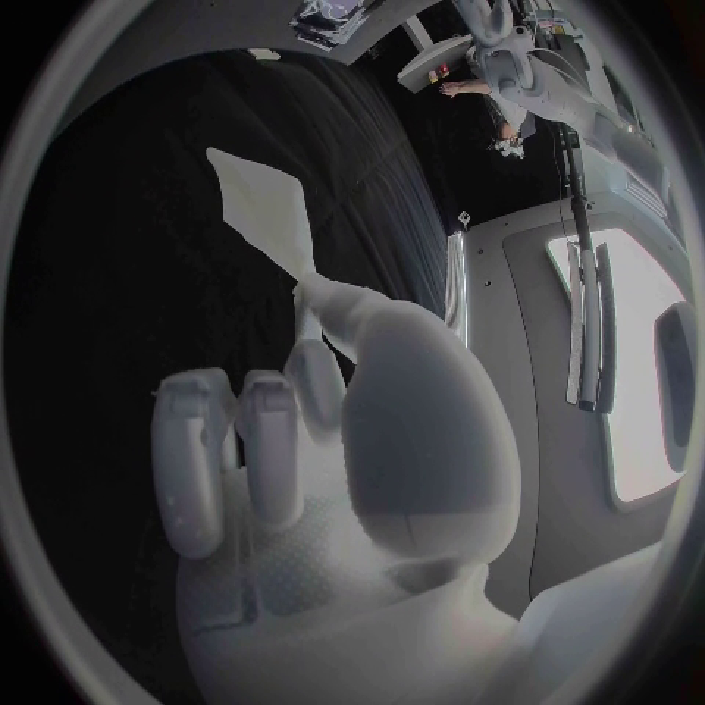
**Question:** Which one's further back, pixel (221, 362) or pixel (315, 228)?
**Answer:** Pixel (315, 228) is the farther one.

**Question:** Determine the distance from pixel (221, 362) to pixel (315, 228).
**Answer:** About 0.490 m apart.

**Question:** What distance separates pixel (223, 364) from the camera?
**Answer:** 0.411 m or so.

